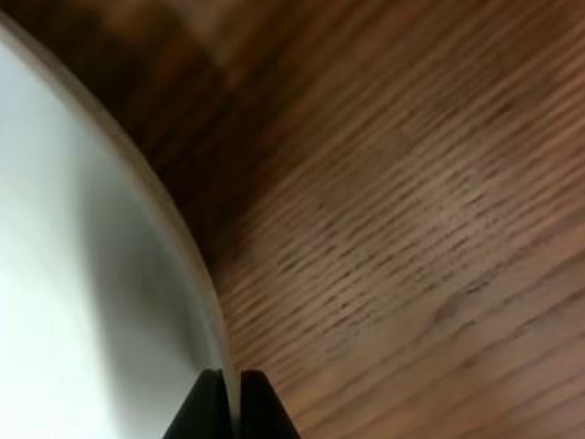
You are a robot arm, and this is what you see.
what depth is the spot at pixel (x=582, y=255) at approx. 11.4 cm
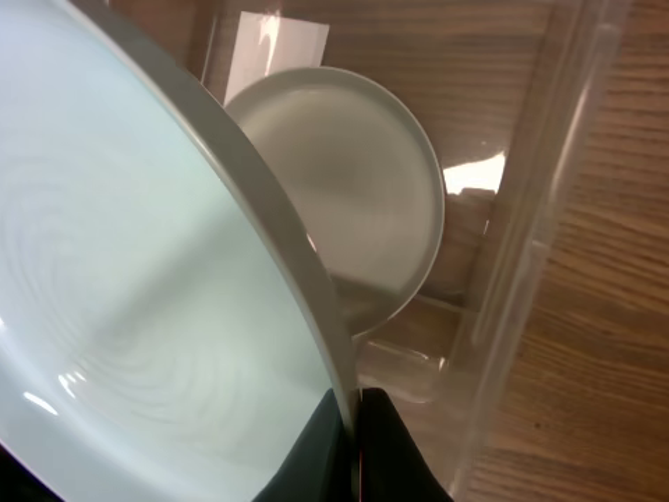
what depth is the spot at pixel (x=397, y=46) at approx. 30.8 cm
